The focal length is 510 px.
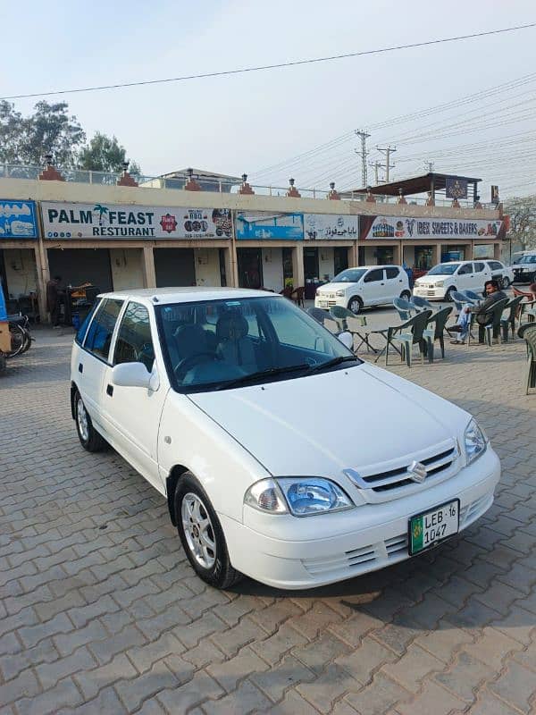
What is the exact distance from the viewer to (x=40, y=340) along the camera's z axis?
14992 mm

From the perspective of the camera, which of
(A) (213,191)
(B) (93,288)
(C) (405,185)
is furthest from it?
(C) (405,185)

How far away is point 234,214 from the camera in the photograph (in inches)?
886

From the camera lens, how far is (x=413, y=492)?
2580 mm

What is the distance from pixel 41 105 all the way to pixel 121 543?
57.0 metres

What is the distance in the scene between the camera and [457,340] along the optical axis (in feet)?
35.9

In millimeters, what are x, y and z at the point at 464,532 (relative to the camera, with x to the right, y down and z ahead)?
(1314, 1165, 3428)

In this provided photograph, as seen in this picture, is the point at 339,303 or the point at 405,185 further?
the point at 405,185

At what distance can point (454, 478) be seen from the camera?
9.07 ft

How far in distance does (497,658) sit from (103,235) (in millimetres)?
19070

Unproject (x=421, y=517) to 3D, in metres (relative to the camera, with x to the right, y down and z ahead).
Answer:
(0.76, 0.79, 2.54)

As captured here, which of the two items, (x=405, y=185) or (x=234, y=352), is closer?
(x=234, y=352)

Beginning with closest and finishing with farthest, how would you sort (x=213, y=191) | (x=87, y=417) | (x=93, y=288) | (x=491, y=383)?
(x=87, y=417)
(x=491, y=383)
(x=93, y=288)
(x=213, y=191)

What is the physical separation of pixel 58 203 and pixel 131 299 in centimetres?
1574

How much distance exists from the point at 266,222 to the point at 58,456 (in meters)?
19.7

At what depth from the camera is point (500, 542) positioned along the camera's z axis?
328 centimetres

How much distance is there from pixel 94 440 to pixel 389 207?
27038 millimetres

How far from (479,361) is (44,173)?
16030 mm

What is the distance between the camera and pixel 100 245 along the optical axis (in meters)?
19.2

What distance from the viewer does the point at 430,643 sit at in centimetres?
246

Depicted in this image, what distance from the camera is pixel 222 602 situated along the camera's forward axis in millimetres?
2834

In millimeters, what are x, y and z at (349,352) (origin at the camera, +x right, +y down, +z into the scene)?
(639, -38, 4020)

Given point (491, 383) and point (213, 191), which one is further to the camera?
point (213, 191)
